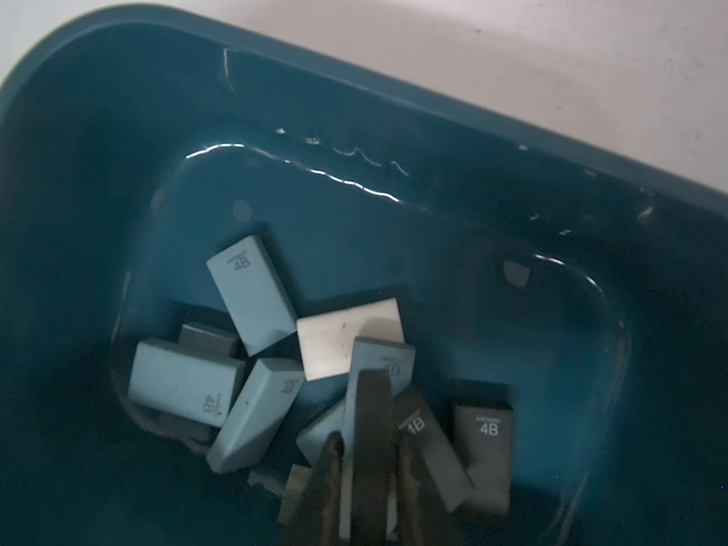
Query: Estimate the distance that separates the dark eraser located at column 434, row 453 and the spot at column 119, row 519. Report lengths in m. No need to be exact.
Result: 0.12 m
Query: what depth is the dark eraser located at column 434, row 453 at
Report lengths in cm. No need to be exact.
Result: 13 cm
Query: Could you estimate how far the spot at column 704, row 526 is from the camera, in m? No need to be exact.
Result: 0.10 m
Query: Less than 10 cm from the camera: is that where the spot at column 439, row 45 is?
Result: no
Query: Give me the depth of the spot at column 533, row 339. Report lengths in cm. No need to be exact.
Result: 15 cm
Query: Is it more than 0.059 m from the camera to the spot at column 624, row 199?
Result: yes
